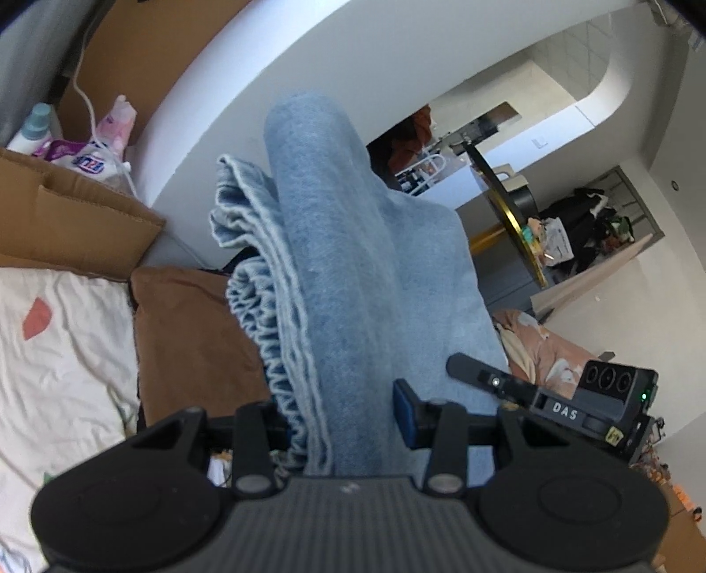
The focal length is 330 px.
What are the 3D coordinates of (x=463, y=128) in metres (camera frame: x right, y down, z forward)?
(1.028, -1.620, 2.427)

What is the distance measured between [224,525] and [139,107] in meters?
0.856

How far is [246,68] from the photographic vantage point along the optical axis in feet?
1.118

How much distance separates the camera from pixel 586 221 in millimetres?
1872

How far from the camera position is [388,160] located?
40.58 inches

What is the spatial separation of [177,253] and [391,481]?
0.646 meters

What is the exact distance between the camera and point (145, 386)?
1.415 feet

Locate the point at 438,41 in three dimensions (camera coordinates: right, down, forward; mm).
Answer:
(134, -394, 341)

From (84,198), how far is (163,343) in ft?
0.871

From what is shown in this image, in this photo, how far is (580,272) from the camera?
2.097 metres

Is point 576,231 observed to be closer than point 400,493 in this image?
No

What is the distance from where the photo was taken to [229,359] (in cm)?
53.5

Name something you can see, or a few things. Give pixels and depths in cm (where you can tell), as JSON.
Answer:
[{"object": "white patterned sheet", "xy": [58, 353]}, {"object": "brown pillow", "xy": [190, 335], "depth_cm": 48.6}, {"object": "light blue denim garment", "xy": [349, 273]}]

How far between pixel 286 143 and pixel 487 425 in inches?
4.98

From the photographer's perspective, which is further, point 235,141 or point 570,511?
point 235,141

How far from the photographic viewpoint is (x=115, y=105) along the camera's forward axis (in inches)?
17.95

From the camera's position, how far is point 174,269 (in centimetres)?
53.2

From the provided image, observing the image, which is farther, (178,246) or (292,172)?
(178,246)
